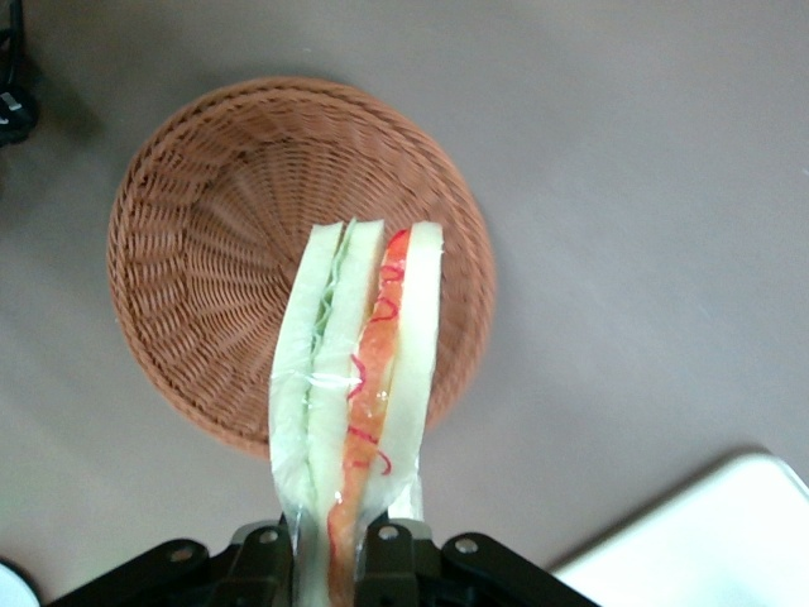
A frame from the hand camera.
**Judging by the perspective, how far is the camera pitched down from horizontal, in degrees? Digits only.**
74

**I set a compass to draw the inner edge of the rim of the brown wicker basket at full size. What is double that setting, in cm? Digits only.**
27

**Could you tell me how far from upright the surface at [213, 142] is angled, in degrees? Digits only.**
24

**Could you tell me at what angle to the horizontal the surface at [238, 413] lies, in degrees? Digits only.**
56

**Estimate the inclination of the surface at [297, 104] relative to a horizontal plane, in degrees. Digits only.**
60

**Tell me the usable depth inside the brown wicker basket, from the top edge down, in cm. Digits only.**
5

